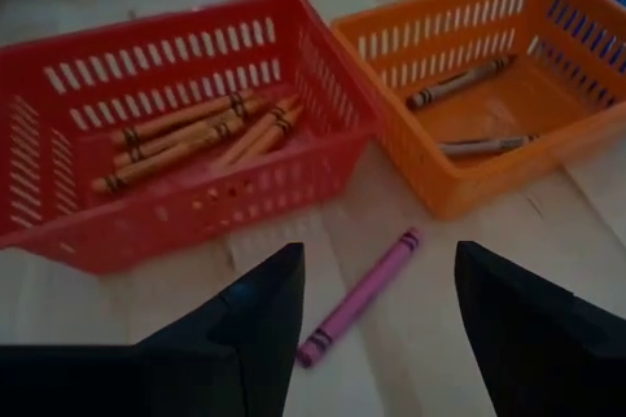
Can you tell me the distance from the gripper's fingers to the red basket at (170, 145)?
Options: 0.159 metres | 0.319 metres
0.159 metres
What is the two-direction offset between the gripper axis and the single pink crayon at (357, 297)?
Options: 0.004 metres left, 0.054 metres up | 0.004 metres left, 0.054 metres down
0.004 metres left, 0.054 metres down
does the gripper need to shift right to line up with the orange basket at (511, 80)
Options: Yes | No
Yes
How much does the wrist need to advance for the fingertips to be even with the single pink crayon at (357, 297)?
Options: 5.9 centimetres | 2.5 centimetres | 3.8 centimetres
5.9 centimetres
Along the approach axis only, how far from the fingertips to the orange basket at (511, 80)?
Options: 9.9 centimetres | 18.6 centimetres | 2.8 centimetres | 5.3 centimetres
18.6 centimetres
